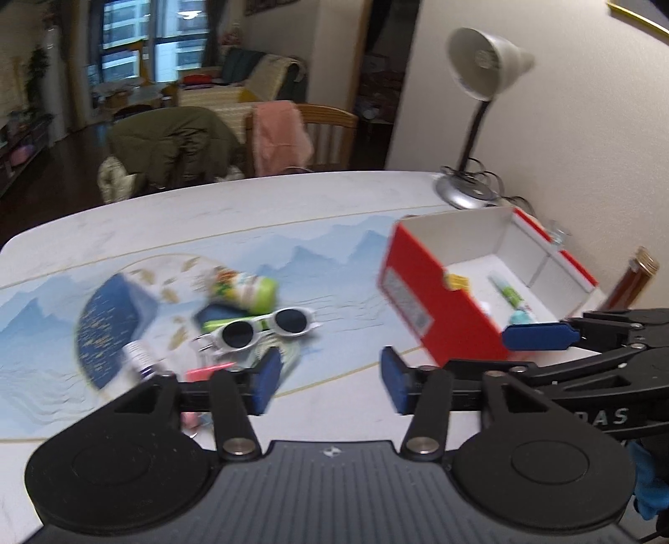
Input: How far off is the spot at column 476, row 119 from the spot at column 394, row 413?
Options: 65 cm | 21 cm | 114 cm | 37 cm
Output: 65 cm
Input: Give an estimate of the distance between the spot at column 149, row 335 and the spot at column 433, row 198.
Options: 63 cm | 125 cm | 89 cm | 45 cm
Output: 63 cm
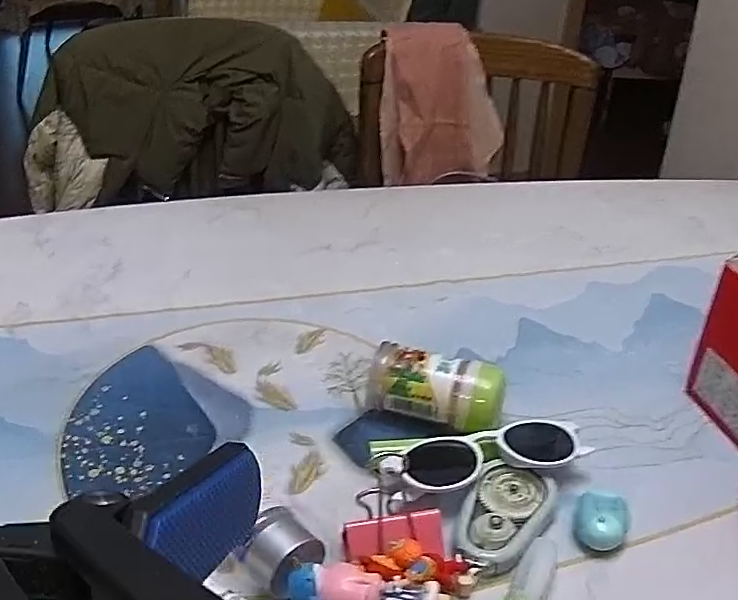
Input: How far off is the spot at column 457, row 168 from the spot at column 737, row 446?
Options: 31 cm | 55 cm | 96 cm
Output: 96 cm
Input: Give an estimate of the distance between the spot at column 342, row 52 and the spot at column 10, row 152.
Options: 151 cm | 94 cm | 58 cm
Output: 151 cm
